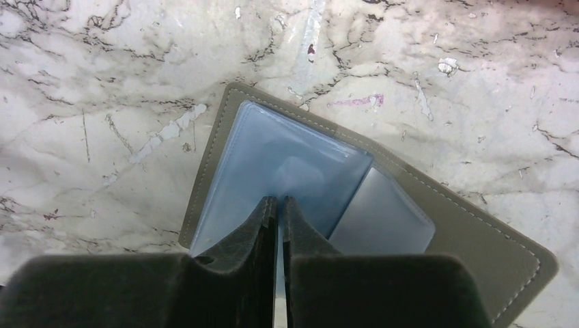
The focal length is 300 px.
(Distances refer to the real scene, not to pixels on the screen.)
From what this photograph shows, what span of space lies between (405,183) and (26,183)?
235mm

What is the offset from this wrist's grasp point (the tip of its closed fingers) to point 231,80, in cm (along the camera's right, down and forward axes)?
(-2.5, -6.2, 0.0)

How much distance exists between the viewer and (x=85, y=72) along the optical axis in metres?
0.162

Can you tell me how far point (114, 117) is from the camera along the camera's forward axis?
6.58 inches

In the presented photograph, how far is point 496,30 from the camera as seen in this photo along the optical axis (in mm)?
124

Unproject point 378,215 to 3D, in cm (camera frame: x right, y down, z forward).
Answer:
(4.2, 2.4, 14.4)

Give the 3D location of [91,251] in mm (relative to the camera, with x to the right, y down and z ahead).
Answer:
(-136, 58, 200)

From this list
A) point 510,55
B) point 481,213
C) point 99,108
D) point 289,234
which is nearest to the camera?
point 289,234

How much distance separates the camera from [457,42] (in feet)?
0.418

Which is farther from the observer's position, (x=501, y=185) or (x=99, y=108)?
(x=99, y=108)

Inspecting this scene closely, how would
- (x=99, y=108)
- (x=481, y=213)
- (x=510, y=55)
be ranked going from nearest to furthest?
(x=510, y=55), (x=481, y=213), (x=99, y=108)

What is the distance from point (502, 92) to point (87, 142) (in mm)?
221

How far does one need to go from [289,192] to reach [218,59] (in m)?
0.075

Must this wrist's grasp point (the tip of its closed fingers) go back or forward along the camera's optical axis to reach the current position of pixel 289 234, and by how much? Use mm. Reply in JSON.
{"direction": "back", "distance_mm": 54}

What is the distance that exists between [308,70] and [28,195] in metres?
0.202

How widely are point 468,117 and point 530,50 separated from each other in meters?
0.035

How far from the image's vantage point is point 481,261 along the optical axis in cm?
15.0

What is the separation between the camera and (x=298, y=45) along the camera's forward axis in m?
0.139

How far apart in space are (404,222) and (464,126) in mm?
53

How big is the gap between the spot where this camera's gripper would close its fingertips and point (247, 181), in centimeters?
2.1

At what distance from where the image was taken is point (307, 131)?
0.143 m

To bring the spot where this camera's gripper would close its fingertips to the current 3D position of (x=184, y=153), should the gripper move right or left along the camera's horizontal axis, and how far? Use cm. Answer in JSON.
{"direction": "left", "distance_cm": 5.5}

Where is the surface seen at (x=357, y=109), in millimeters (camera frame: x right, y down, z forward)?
(32, -27, 143)

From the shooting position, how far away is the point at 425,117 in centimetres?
13.9

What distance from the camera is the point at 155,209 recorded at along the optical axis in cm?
18.0

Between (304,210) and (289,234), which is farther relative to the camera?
(304,210)
